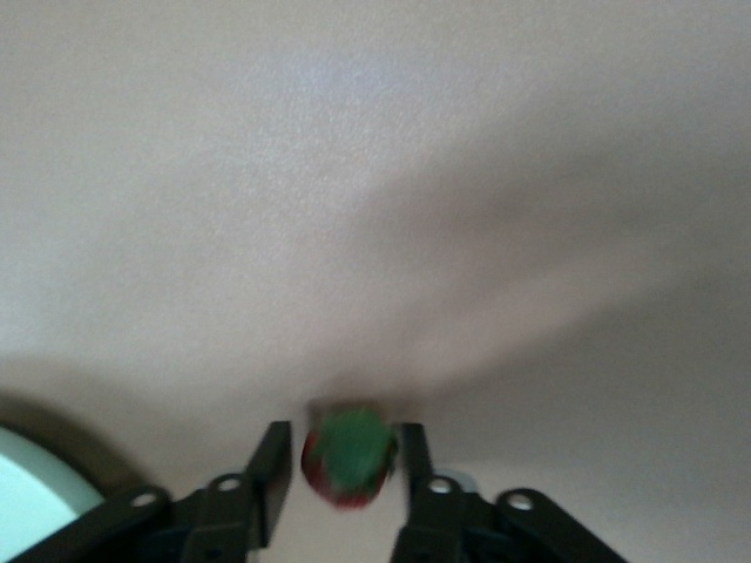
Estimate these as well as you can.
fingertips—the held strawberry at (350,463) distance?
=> Distance from the fingertips to the held strawberry at (350,463): 2.1 centimetres.
